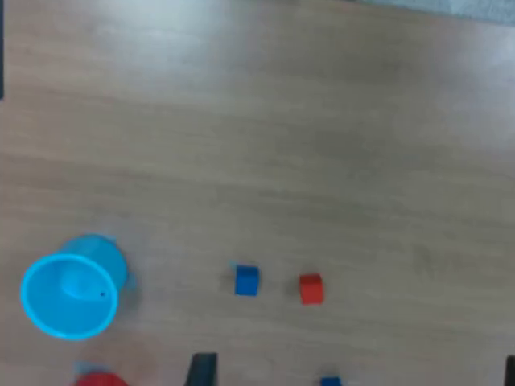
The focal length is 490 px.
> If the blue bin near (72, 287) were tagged 'large' and the cube near (247, 273) tagged 'small', would the tags be wrong?
no
> If someone claimed the blue bin near (72, 287) is smaller than the cube near (247, 273), would they be in error?
yes
